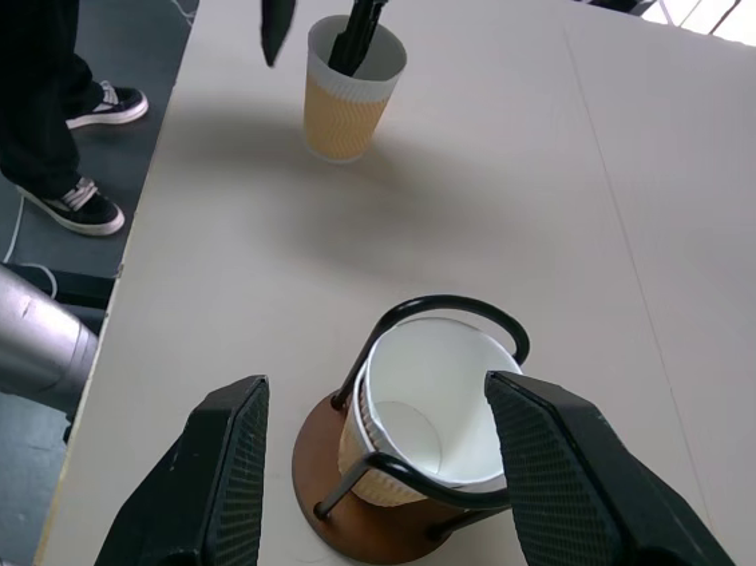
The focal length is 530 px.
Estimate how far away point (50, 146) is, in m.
1.047
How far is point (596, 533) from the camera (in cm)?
6.5
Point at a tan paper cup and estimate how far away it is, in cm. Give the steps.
Location: (344, 106)
Edge pixels: (307, 87), (391, 92)
Apparent size = √((391 - 307)² + (92 - 87)²) = 84 px
True size ≈ 5.8 cm
Distance = focal length × true size / apparent size = 530 × 5.8 / 84 = 36.6 cm
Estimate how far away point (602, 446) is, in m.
0.072
